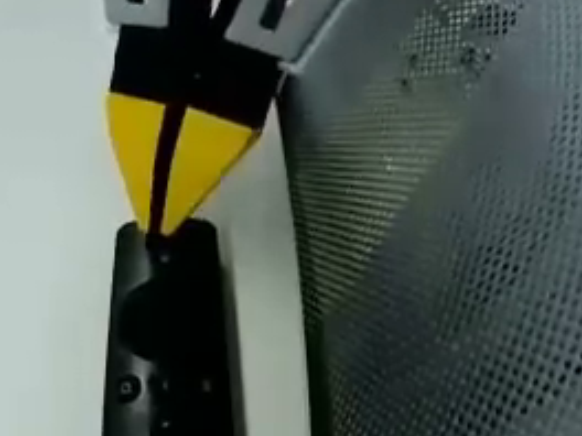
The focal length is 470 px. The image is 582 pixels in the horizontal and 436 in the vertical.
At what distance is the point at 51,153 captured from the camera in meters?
0.200

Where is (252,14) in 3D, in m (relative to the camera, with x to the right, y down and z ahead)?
(-0.008, -0.058, 0.124)

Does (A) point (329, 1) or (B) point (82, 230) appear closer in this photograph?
(A) point (329, 1)

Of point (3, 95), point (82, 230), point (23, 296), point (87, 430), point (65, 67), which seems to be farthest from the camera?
point (65, 67)

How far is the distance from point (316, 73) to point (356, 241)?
4.19 inches

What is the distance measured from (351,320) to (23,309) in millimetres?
119

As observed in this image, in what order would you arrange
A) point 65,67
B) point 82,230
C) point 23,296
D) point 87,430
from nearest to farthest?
point 87,430 < point 23,296 < point 82,230 < point 65,67

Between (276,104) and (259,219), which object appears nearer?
(259,219)

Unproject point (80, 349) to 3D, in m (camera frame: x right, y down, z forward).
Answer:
(-0.068, 0.043, 0.137)

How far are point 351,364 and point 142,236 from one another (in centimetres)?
8.6

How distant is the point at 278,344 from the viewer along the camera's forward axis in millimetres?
156

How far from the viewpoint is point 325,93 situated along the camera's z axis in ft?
0.759

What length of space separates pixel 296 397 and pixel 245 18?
4.61 inches

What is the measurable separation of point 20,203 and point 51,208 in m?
0.015

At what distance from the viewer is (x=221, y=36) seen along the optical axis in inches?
5.08

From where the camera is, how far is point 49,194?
181 millimetres

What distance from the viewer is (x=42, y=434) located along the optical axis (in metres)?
0.114

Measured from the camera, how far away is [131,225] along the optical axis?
16.1 cm

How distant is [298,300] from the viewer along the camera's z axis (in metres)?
0.171

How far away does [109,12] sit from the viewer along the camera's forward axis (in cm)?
12.9

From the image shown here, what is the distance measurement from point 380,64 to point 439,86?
0.041 meters

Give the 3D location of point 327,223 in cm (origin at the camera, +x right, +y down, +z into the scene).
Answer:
(1.6, 0.2, 19.8)

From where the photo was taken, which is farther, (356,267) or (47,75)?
(47,75)
